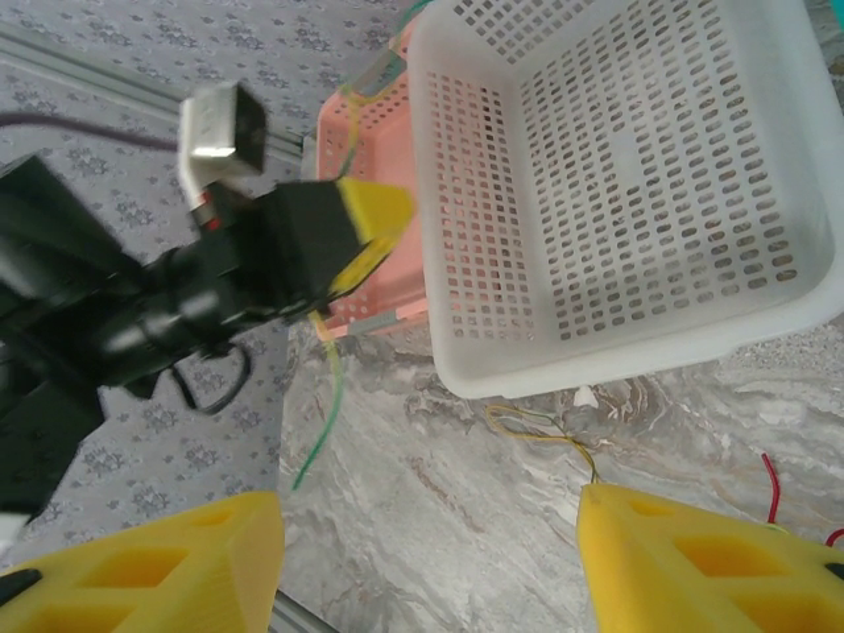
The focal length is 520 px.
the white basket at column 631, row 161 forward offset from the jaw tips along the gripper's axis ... 0.34 m.
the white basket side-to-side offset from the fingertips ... Right 0.16 m.
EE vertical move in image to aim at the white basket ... Up.
